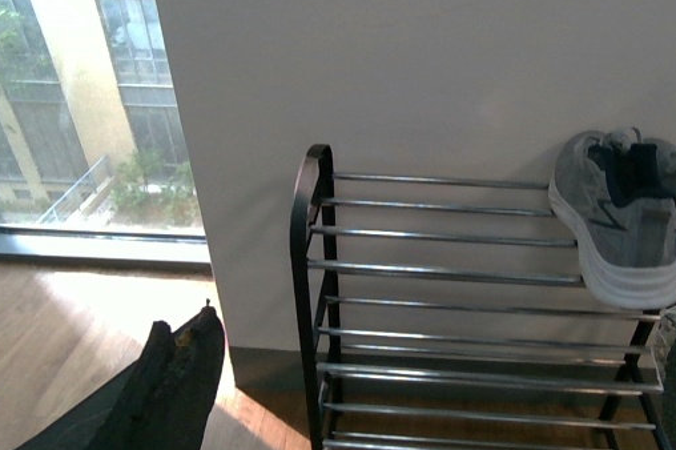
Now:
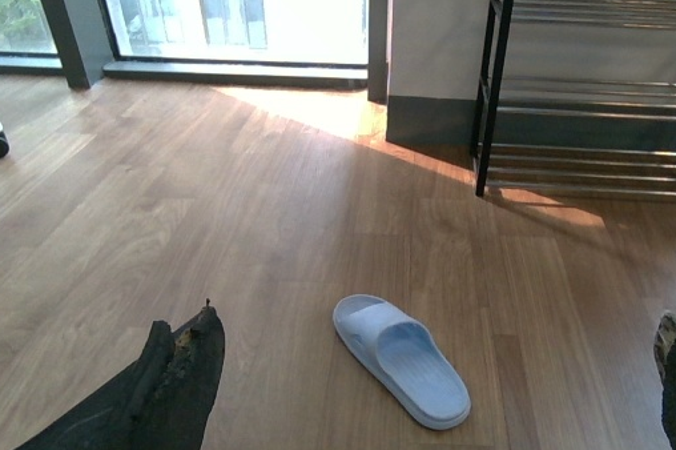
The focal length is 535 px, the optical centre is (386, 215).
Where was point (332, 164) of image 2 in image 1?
hidden
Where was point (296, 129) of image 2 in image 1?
hidden
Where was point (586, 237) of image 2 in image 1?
hidden
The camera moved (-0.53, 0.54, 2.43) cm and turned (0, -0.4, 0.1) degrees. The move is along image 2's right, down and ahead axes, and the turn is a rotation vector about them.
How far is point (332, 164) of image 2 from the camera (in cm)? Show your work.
Same point in image 1: hidden, so can't triangulate
Estimated depth ≈ 120.2 cm
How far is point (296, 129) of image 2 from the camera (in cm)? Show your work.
Same point in image 1: hidden, so can't triangulate
Estimated depth ≈ 136.8 cm
